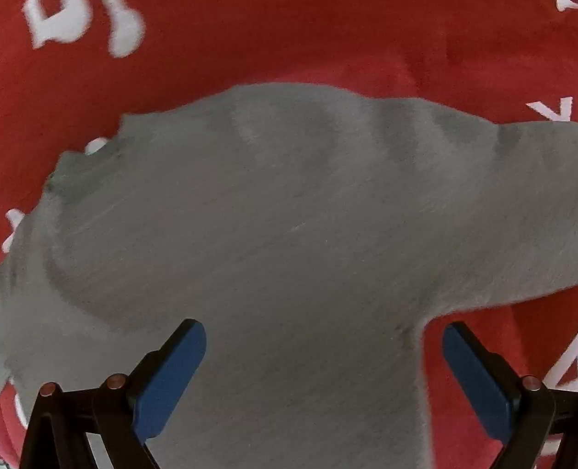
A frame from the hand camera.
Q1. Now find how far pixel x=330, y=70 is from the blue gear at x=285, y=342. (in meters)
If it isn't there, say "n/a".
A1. n/a

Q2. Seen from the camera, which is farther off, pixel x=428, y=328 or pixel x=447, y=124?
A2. The more distant is pixel x=447, y=124.

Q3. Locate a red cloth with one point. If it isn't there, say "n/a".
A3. x=320, y=32

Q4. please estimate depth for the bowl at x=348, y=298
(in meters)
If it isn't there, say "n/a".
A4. n/a

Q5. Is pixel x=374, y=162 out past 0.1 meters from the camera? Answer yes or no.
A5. yes

